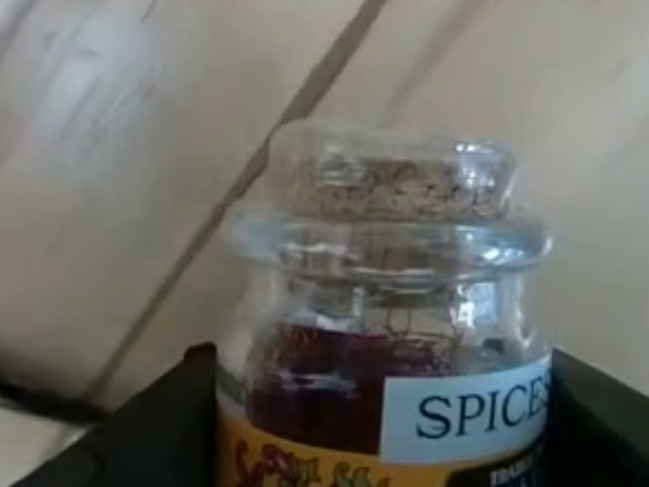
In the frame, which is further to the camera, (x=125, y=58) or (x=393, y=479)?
(x=125, y=58)

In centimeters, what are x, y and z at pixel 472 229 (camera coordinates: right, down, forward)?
(1.6, -0.2, 7.8)

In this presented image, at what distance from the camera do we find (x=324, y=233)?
7.9 centimetres

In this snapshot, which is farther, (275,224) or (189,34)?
(189,34)

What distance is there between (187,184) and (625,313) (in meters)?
0.086

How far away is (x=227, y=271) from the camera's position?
0.408 feet

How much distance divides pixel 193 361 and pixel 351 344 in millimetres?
30

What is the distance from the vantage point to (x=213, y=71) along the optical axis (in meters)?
0.119

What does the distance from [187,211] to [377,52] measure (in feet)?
0.138

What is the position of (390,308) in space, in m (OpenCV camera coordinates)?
(0.007, 0.007, 0.078)

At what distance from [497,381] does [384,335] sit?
0.013 meters

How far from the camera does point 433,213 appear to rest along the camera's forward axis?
0.259 ft

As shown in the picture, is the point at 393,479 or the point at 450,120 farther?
the point at 450,120

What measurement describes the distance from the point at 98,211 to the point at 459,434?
7.2 cm

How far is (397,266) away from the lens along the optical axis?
0.077 m

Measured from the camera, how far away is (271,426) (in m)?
0.078

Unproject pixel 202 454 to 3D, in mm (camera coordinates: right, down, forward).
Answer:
(-14, 24, 83)

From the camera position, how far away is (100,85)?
11.7 cm

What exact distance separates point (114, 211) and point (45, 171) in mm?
13

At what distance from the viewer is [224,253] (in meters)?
0.124

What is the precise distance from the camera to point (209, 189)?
0.400 ft
